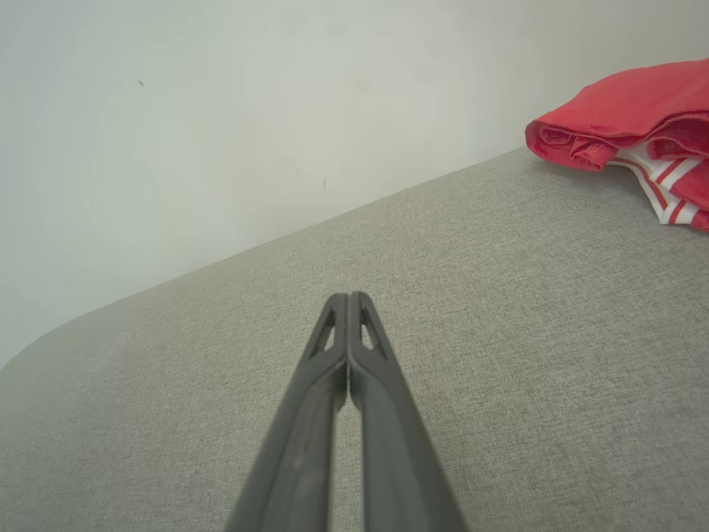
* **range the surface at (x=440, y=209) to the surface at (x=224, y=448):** 27.2 cm
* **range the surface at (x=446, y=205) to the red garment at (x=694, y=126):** 18.8 cm
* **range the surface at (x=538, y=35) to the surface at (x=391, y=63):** 20.1 cm
